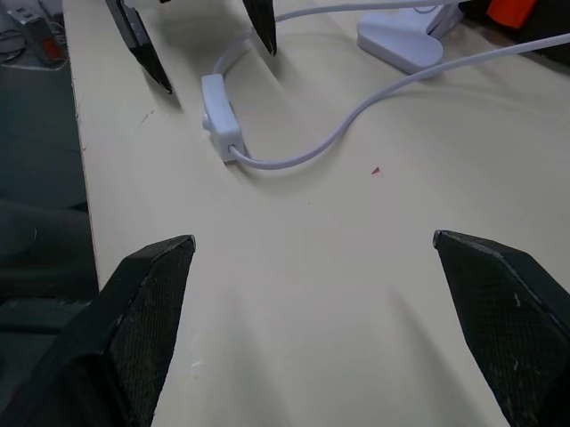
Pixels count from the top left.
What is the distance between the camera and the spot at pixel (533,54)? Roughly is fine. Reply in plain English.
The spot at pixel (533,54) is at a depth of 288 mm.
Determine whether the spot at pixel (134,38) is located at a distance greater than 140 mm from the camera. Write 1 for yes and 0 for no.
1
I'm trying to figure out if the spot at pixel (192,26) or the spot at pixel (133,28) is closer to the camera. Which? Reply in plain English.
Of the two, the spot at pixel (192,26) and the spot at pixel (133,28), the one nearest the camera is the spot at pixel (133,28).
Please tell me the depth of the spot at pixel (83,91) as seen from the camera. Roughly is fine. Reply in plain English.
The estimated depth of the spot at pixel (83,91) from the camera is 246 mm.
What's farther from the viewpoint: the spot at pixel (276,237) or the spot at pixel (194,37)? Reply in plain English.
Comparing the spot at pixel (194,37) and the spot at pixel (276,237), the more distant object is the spot at pixel (194,37).
